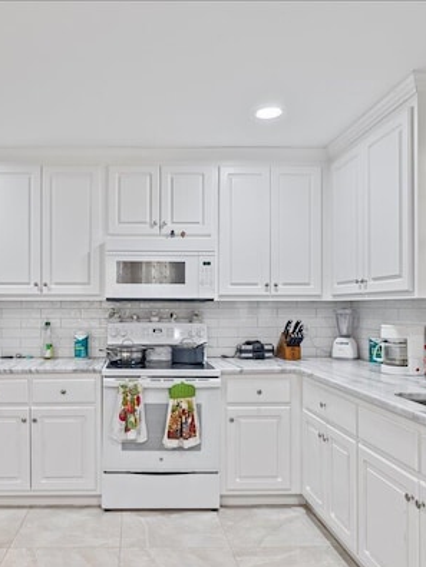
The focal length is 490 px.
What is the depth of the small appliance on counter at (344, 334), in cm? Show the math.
Edges: (345, 307), (345, 359)
Real size ≈ 38.5 cm
Size in the image = 359 - 307 = 52 px
Distance = focal length · real size / size in the image = 490 · 38.5 / 52 = 362.8 cm
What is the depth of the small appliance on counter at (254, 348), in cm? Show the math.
Edges: (235, 350), (274, 350)
Real size ≈ 28.8 cm
Size in the image = 274 - 235 = 39 px
Distance = focal length · real size / size in the image = 490 · 28.8 / 39 = 361.8 cm
